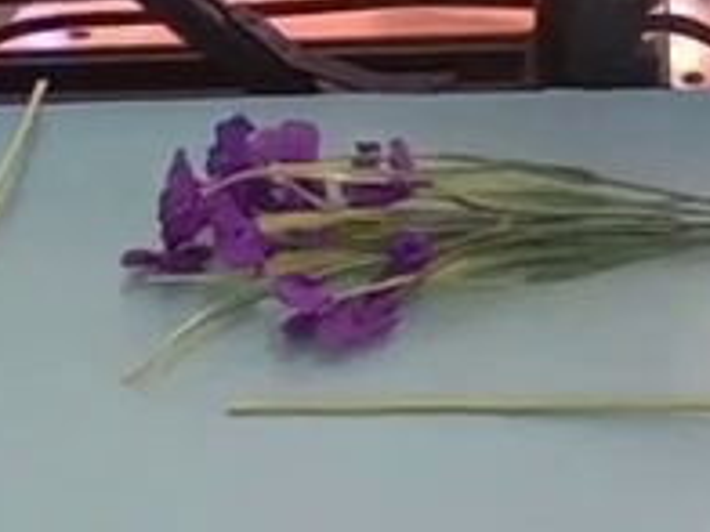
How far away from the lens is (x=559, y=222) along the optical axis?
0.48 meters

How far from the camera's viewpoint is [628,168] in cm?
50.5

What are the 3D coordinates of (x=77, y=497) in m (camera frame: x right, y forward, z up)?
(-0.097, 0.398, -0.081)

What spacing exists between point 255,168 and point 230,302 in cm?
5.5

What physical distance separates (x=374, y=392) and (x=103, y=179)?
0.20 m

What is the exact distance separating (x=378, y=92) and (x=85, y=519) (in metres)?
0.26

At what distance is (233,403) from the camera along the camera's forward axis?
0.43m

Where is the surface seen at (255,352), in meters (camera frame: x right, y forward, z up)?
(-0.039, 0.453, -0.034)

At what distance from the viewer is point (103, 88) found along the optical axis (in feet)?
2.03

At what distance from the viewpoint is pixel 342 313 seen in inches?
17.89

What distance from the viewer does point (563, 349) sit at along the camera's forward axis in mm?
436

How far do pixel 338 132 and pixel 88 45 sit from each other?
0.662 feet

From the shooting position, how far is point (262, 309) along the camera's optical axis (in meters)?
0.47

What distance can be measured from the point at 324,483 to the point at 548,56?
0.25 meters

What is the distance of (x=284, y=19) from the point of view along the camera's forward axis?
67.8 cm

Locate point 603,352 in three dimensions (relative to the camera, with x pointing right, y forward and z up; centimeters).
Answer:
(8.9, 43.2, -3.2)

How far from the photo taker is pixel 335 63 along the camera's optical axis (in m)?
0.58

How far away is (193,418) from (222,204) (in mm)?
97
